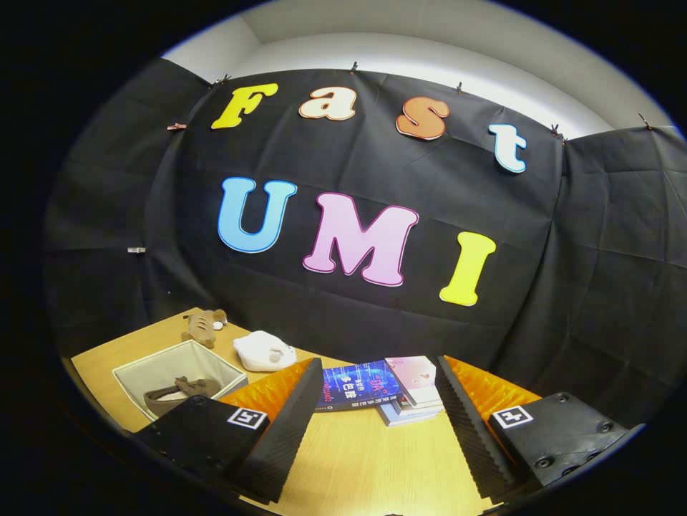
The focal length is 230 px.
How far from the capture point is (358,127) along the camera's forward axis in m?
0.76

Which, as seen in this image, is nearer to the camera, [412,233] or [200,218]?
[412,233]

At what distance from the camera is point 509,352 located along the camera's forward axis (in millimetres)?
771

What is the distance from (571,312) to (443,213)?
70.1 centimetres

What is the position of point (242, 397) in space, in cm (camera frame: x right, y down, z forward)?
(-5.4, 7.6, 8.9)

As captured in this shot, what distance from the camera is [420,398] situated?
46.5 cm

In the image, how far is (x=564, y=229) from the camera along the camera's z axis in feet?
2.19

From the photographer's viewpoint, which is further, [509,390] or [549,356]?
[549,356]

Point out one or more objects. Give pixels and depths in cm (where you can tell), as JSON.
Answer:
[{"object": "wooden table", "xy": [363, 459]}, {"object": "brown plush toy", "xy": [205, 326], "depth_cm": 70.7}, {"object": "white plush toy", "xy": [265, 352], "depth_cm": 59.2}, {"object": "open storage box", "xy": [134, 369]}]

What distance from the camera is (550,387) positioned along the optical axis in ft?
1.63

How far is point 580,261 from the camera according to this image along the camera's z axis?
56.5 cm

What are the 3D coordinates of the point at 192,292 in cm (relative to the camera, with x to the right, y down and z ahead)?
(-74.4, 17.6, 95.4)

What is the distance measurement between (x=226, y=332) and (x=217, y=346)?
0.11 m

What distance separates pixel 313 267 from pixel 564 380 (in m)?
1.11

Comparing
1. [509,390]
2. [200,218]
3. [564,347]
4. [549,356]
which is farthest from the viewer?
[200,218]

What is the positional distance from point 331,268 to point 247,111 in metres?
0.92

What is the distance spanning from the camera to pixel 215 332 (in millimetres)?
772

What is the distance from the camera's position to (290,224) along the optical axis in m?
0.83
